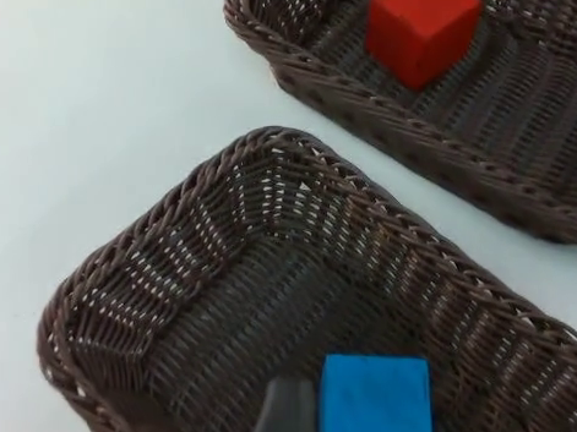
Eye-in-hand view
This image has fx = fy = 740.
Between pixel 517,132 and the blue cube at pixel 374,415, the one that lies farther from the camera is pixel 517,132.
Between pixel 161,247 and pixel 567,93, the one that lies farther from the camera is pixel 567,93.
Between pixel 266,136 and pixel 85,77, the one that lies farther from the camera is pixel 85,77.
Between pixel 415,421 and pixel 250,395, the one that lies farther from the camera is pixel 250,395.
